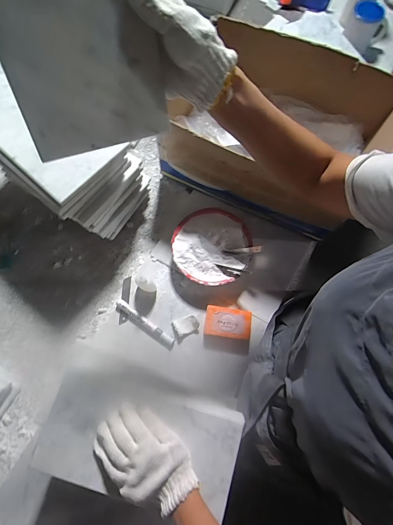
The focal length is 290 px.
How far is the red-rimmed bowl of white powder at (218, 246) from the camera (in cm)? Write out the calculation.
Endpoints: (170, 247), (260, 247)
Real size ≈ 19.4 cm
Size in pixels = 260 - 170 = 90 px
Distance from the camera = focal length · real size / size in pixels = 290 · 19.4 / 90 = 62.5 cm
